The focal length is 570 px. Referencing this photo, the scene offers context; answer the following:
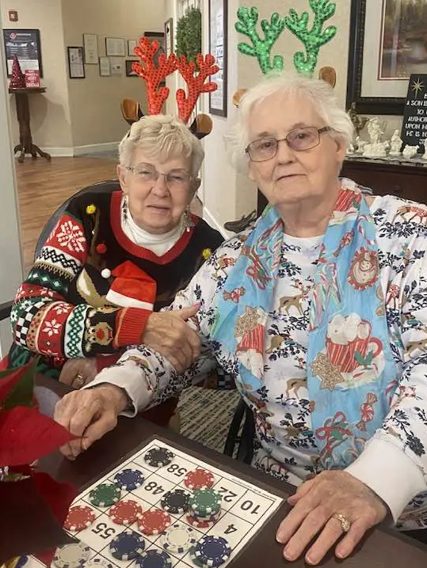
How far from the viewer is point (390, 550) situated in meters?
0.75

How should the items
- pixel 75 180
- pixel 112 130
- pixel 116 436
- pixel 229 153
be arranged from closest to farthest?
pixel 116 436
pixel 229 153
pixel 75 180
pixel 112 130

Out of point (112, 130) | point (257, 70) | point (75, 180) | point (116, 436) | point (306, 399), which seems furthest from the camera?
point (112, 130)

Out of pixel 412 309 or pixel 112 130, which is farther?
pixel 112 130

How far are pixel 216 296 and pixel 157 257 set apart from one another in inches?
12.7

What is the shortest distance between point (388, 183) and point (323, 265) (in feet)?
5.26

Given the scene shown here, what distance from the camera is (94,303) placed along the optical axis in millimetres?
1534

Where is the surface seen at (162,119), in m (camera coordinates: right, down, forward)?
(-0.14, -0.45, 1.53)

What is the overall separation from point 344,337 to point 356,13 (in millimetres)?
2465

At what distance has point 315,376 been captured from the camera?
117 centimetres

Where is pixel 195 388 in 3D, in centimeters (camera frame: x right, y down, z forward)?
(-9, 52, 287)

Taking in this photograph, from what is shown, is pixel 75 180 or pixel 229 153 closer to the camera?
pixel 229 153

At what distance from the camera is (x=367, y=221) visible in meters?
1.23

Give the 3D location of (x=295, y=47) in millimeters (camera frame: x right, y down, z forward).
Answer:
(480, -1381, 3220)

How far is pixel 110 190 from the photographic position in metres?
1.66

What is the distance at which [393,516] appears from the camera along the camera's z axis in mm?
860

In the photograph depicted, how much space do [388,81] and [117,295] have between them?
86.9 inches

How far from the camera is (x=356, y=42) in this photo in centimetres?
303

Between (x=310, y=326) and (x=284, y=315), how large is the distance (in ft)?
0.20

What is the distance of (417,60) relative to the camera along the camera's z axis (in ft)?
9.50

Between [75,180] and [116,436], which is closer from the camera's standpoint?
[116,436]

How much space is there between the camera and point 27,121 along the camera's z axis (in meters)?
8.43

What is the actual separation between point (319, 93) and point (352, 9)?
205 cm
